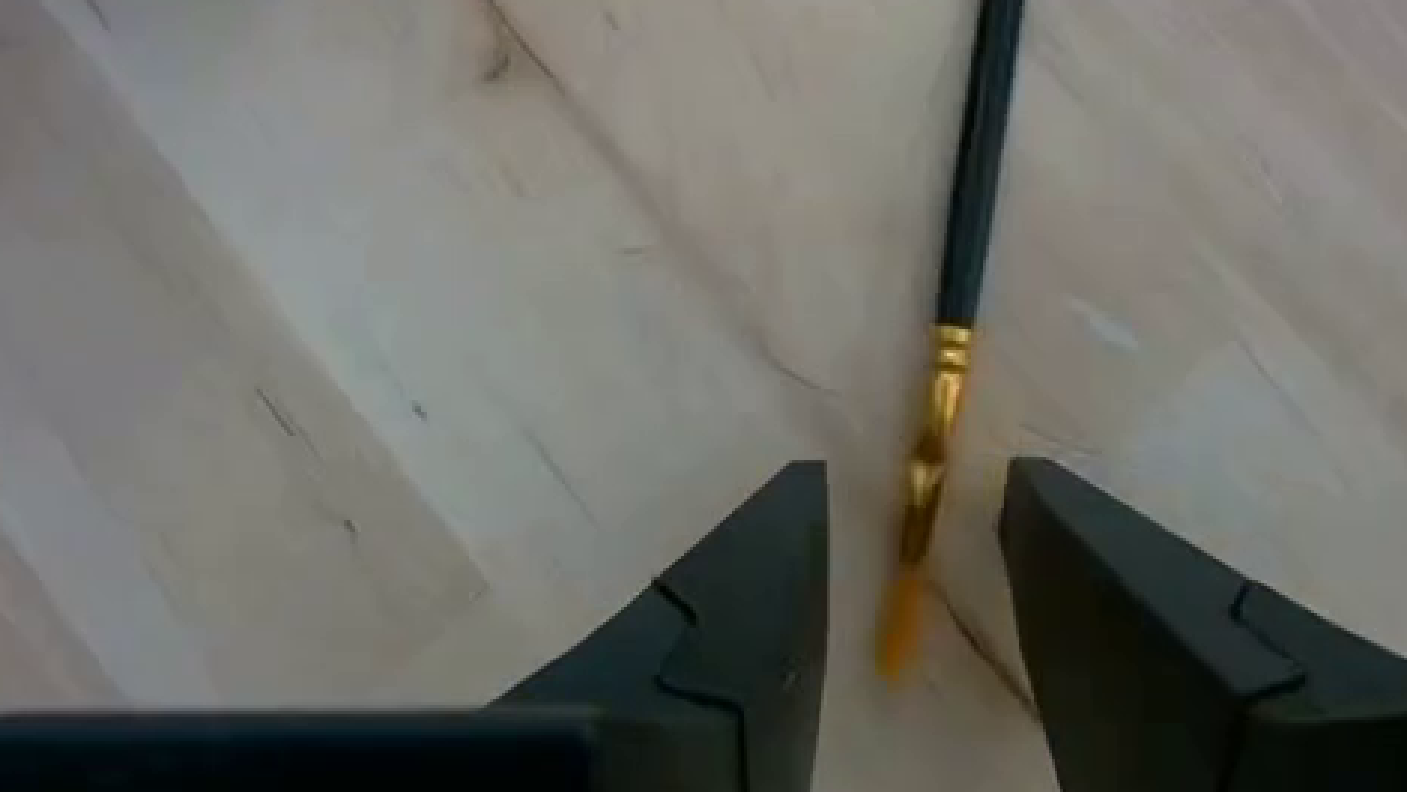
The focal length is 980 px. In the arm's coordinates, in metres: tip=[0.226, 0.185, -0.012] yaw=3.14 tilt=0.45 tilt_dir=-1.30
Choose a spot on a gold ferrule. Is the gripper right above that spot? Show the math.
Gold ferrule: at (954, 336)
Spot straight below the gripper: (944, 512)
Gap right in the picture: about 0.001 m
Gap up in the picture: about 0.020 m
Picture right, in the arm's axes = (cos(yaw), sin(yaw)) = (cos(3.14), sin(3.14)) = (-1.000, 0.002)
Picture up, in the arm's axes = (-sin(yaw), cos(yaw)) = (-0.002, -1.000)
Move = gap right * picture right + gap up * picture up = 0.001 * (-1.000, 0.002) + 0.020 * (-0.002, -1.000) = (-0.001, -0.020) m
Target = tip + move = (0.226, 0.185) + (-0.001, -0.020) = (0.225, 0.165) m
Distance to move = sqrt((-0.001)^2 + (-0.020)^2) = 0.02002 m
Lined up (within 0.02 m)? 0.02002 >= 0.02, so no
